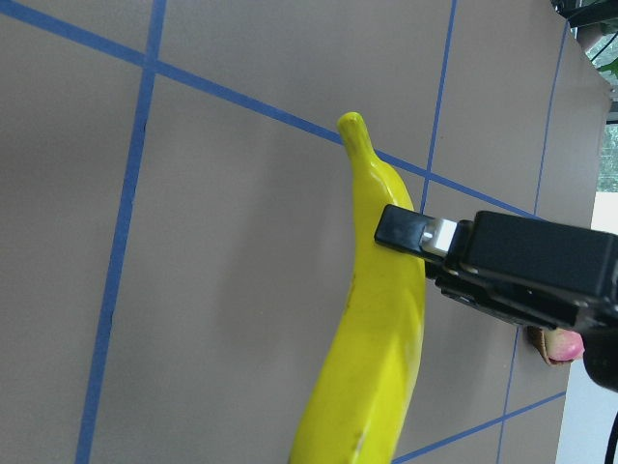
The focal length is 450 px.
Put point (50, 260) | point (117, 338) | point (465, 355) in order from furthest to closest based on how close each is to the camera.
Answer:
1. point (465, 355)
2. point (117, 338)
3. point (50, 260)

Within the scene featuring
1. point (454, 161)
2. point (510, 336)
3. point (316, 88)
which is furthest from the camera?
point (510, 336)

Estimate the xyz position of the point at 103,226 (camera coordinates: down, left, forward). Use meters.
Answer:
(-0.005, 0.148, 0.322)

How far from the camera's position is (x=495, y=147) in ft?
2.429

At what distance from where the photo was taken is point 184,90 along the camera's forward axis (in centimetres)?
35.4

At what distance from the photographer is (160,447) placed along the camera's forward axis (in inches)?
14.61

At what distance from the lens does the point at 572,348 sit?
0.927 metres

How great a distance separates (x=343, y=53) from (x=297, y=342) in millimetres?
307

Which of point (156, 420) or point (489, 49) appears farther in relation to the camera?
point (489, 49)

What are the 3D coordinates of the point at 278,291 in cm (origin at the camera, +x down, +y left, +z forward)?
(5.7, 3.0, 44.4)

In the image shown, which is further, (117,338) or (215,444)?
(215,444)

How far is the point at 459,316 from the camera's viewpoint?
711 millimetres

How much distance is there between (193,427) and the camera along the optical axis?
1.285ft

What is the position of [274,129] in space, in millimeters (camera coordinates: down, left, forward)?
(-98, 32, 420)

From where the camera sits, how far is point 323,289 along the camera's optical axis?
488 millimetres

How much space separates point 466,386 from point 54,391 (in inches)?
25.38

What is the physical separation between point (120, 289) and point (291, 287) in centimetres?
17.2

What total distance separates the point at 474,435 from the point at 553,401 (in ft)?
1.411

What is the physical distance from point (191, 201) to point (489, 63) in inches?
21.77

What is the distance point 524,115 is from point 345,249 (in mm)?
517

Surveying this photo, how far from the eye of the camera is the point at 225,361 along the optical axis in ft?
1.338

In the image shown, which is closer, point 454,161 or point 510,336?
point 454,161

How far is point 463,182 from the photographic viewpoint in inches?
26.81
